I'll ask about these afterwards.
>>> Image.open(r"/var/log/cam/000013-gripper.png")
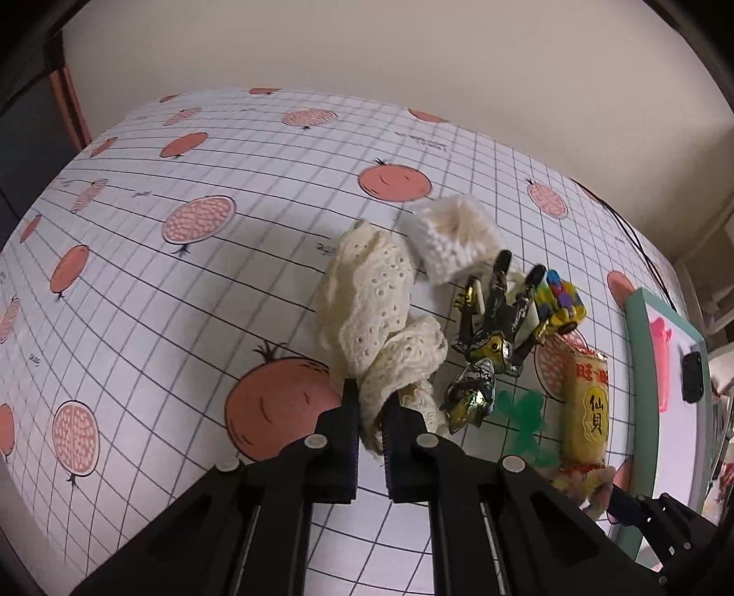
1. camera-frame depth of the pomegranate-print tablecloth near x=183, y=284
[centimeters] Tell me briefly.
Somewhere near 17.5 centimeters.
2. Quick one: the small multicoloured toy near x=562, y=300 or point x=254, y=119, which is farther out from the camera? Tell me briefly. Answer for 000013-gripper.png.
Looks like point x=254, y=119.
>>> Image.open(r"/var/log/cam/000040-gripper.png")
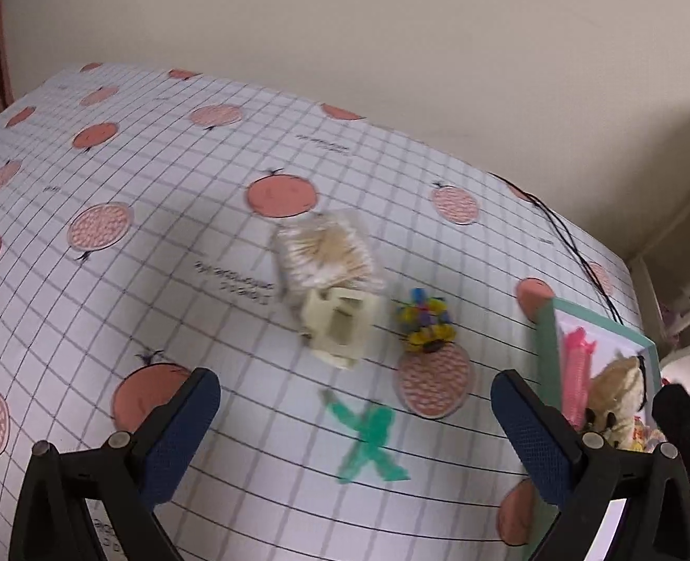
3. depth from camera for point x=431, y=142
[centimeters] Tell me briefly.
Around 48.8 centimeters.
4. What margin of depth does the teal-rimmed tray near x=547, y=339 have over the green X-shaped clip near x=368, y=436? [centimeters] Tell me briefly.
By about 5.9 centimeters.
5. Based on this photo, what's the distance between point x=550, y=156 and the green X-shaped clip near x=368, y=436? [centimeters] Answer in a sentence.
The distance is about 50.3 centimeters.
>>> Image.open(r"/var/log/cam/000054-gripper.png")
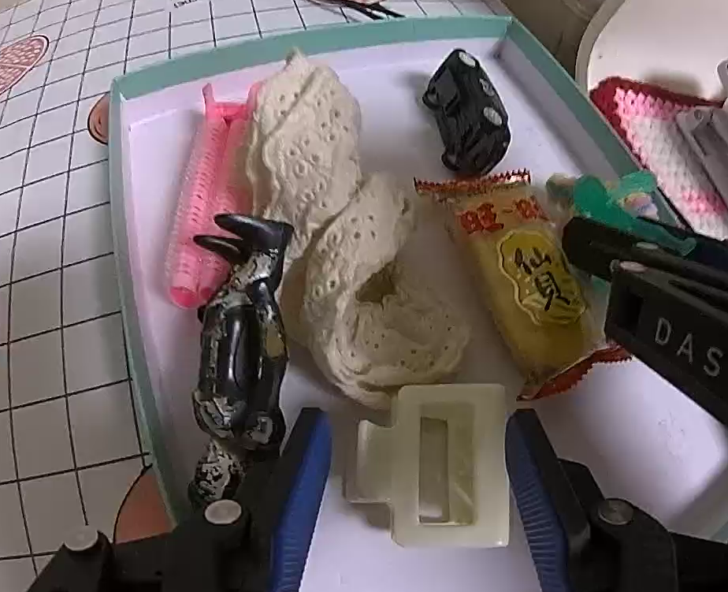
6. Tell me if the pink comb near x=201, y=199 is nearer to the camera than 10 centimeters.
No
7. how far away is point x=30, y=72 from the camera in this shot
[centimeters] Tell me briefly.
Around 24.5 centimeters.
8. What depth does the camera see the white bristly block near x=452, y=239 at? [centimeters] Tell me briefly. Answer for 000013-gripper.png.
Roughly 17.7 centimeters.
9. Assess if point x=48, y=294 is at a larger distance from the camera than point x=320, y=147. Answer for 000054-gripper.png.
Yes
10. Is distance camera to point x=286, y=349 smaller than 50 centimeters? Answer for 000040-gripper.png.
Yes
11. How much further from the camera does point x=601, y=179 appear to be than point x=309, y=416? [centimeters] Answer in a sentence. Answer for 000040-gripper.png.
Depth difference is 20.9 centimeters.
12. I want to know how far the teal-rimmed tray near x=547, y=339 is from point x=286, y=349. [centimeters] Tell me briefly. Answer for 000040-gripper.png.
Approximately 23.6 centimeters.
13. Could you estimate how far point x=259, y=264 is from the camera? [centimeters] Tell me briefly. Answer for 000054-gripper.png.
Roughly 14.0 centimeters from the viewpoint.
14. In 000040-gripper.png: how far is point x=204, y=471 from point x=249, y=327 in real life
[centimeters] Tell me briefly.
Roughly 10.7 centimeters.
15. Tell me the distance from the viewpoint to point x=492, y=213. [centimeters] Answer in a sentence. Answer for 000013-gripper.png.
It's roughly 24.1 centimeters from the lens.
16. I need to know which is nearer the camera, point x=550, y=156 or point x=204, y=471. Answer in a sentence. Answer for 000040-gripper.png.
I'd say point x=204, y=471.
